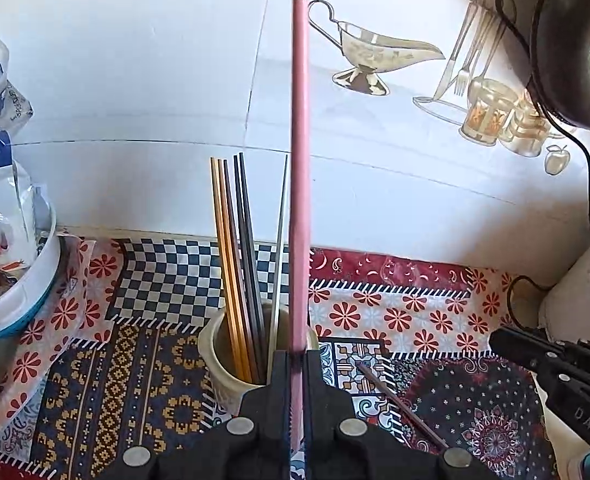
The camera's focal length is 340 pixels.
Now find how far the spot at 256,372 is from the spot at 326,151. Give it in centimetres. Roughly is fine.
about 23 cm

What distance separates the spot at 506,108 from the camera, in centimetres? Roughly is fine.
about 29 cm

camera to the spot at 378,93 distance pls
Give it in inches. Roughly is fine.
about 12 in

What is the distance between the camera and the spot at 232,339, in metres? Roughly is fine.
about 0.28 m

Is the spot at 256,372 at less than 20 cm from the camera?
no

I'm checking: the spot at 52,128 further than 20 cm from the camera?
yes

